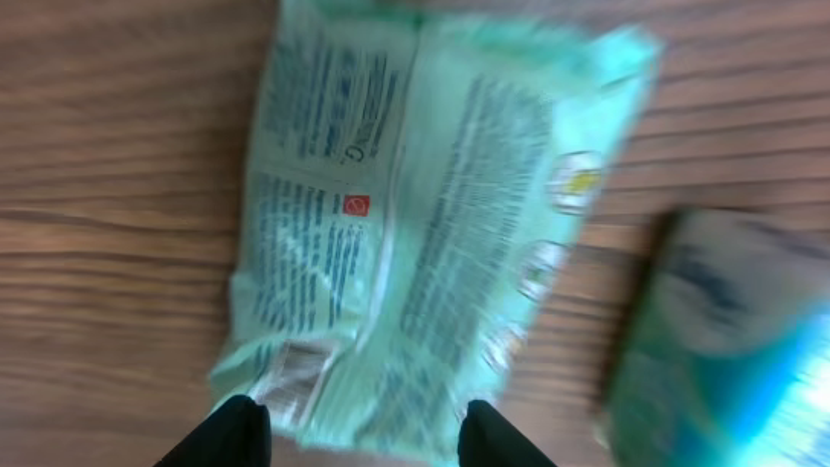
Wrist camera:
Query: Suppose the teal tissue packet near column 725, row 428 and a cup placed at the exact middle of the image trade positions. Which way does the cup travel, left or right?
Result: Right
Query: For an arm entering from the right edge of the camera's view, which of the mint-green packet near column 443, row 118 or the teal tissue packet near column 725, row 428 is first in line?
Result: The teal tissue packet
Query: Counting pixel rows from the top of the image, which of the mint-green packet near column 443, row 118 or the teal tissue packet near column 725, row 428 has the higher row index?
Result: The teal tissue packet
